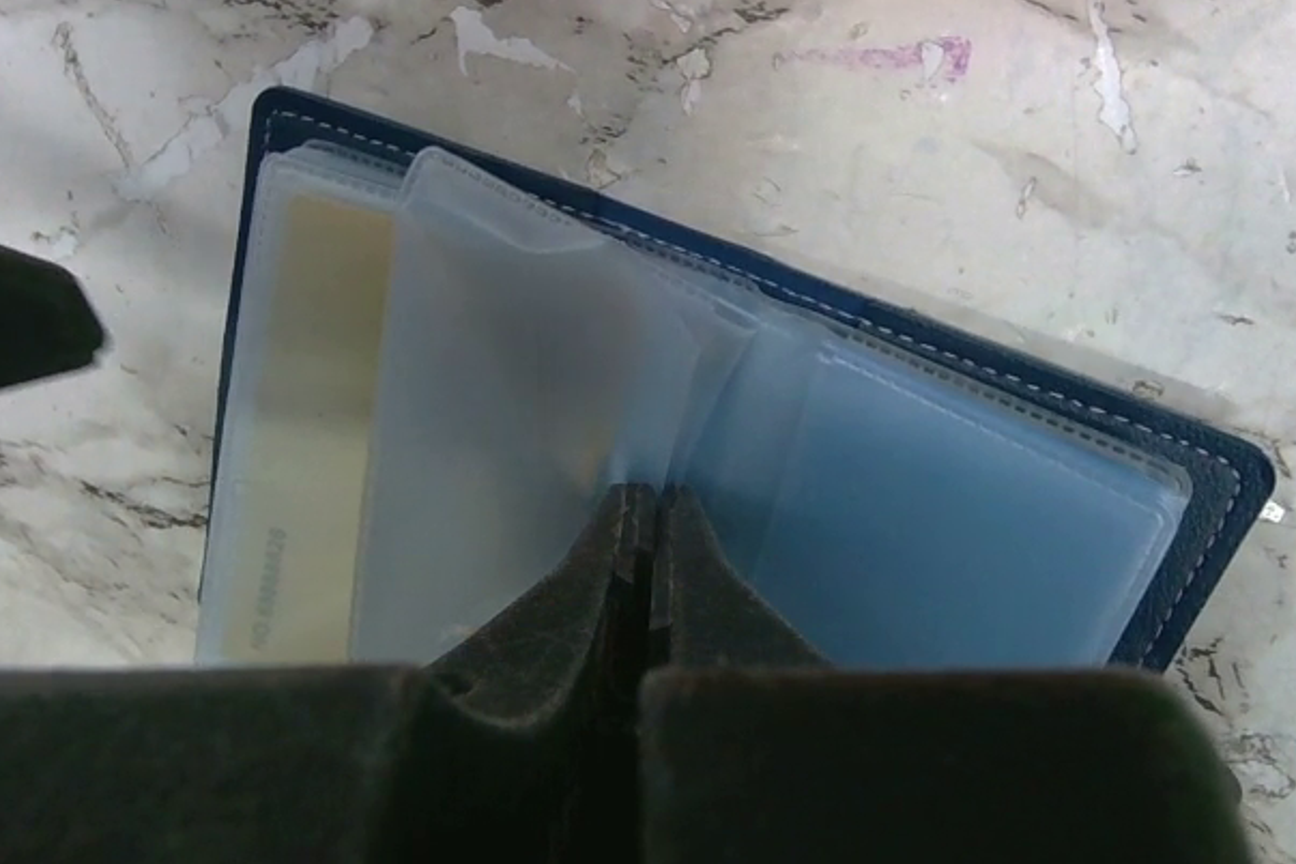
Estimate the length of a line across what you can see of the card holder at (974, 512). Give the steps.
Physical size ≈ 16.4 cm
Edges: (225, 374), (1269, 470)
Size in the image = √((1269 − 225)² + (470 − 374)²) = 1048 px
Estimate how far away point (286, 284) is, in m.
0.15
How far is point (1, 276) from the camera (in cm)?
10.5
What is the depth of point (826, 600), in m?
0.14
